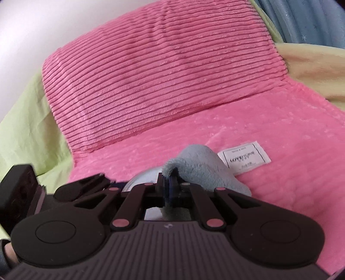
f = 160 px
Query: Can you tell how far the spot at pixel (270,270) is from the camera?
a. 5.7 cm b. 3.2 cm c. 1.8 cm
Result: b
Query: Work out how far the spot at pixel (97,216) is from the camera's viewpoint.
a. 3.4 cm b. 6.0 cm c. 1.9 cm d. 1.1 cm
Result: b
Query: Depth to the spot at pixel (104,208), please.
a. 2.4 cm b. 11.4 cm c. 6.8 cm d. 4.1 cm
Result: c
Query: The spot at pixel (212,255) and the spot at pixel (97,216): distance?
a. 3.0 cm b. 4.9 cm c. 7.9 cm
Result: b
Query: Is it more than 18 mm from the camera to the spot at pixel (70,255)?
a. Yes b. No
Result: a
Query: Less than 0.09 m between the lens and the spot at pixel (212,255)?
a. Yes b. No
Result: a
